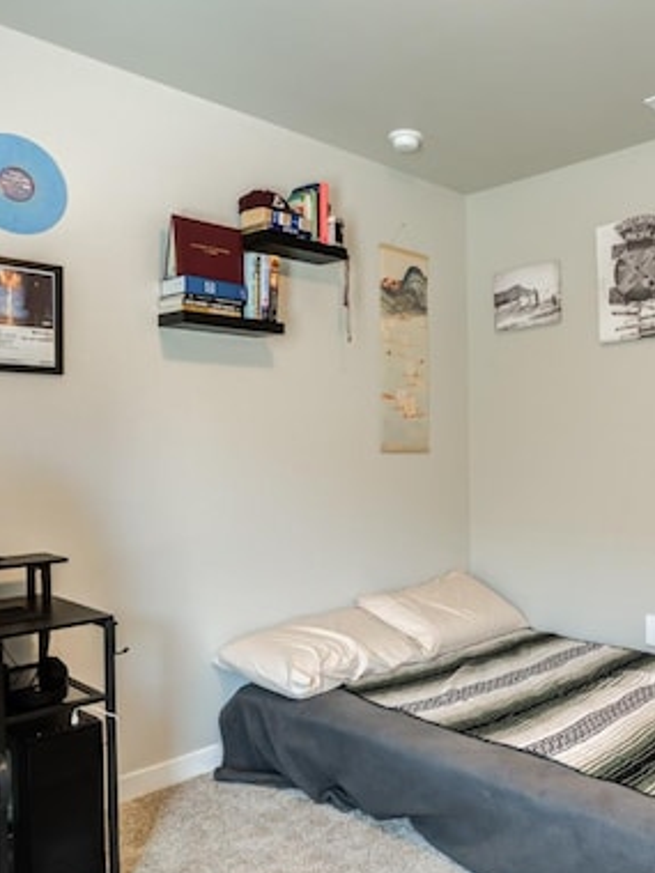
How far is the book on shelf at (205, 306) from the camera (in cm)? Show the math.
Edges: (158, 303), (243, 307)
Actual size ≈ 28.2 cm
Apparent size = √((243 - 158)² + (307 - 303)²) = 85 px
Focal length ≈ 780 px
Depth = focal length × actual size / apparent size = 780 × 28.2 / 85 = 258.8 cm
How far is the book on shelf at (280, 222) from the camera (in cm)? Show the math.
Edges: (239, 219), (309, 221)
Actual size ≈ 24.8 cm
Apparent size = √((309 - 239)² + (221 - 219)²) = 70 px
Depth = focal length × actual size / apparent size = 780 × 24.8 / 70 = 276.3 cm
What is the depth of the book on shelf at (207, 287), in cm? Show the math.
Edges: (159, 285), (245, 291)
Actual size ≈ 28.8 cm
Apparent size = √((245 - 159)² + (291 - 285)²) = 86 px
Depth = focal length × actual size / apparent size = 780 × 28.8 / 86 = 261.2 cm
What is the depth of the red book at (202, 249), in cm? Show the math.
Edges: (169, 252), (244, 251)
Actual size ≈ 25.1 cm
Apparent size = √((244 - 169)² + (252 - 251)²) = 75 px
Depth = focal length × actual size / apparent size = 780 × 25.1 / 75 = 261.0 cm
